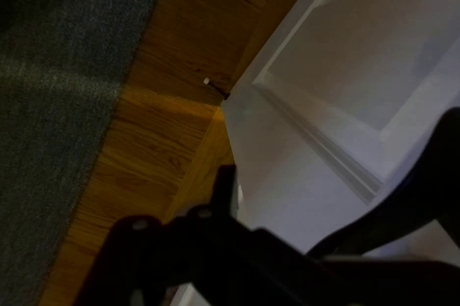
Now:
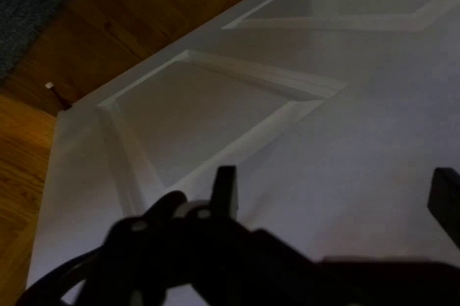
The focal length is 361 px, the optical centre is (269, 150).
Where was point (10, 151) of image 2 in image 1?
[152, 120]
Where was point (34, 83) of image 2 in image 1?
[161, 50]
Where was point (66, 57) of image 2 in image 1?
[183, 17]
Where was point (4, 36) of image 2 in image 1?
[128, 8]
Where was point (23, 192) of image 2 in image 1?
[170, 158]
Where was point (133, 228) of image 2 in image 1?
on the gripper
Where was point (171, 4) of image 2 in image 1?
out of view
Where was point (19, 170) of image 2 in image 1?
[163, 137]
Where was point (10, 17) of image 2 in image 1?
out of view
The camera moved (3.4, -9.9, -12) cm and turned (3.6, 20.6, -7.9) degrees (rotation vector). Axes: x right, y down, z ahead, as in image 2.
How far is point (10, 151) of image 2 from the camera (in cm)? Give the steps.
Match in image 1: (152, 120)
Lens distortion: small
Without the rotation = (152, 120) rotated by (-3.6, -20.6, 7.9) degrees = (-12, 110)
Parallax in y = 110 - 151 = -41 px
Pixels from centre = 110 - 150 = -40 px
Depth = (focal length * move down - pixels from centre * move ahead) / parallax = (361 * (-9.9) - (-40) * (-12)) / (-41) = (-3573.9 - 480) / (-41) = -4053.9 / (-41) = 98.9 cm
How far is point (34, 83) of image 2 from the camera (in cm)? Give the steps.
Match in image 1: (161, 50)
Lens distortion: small
Without the rotation = (161, 50) rotated by (-3.6, -20.6, 7.9) degrees = (16, 31)
Parallax in y = 31 - 83 = -52 px
Pixels from centre = 31 - 150 = -119 px
Depth = (focal length * move down - pixels from centre * move ahead) / parallax = (361 * (-9.9) - (-119) * (-12)) / (-52) = (-3573.9 - 1428) / (-52) = -5001.9 / (-52) = 96.2 cm
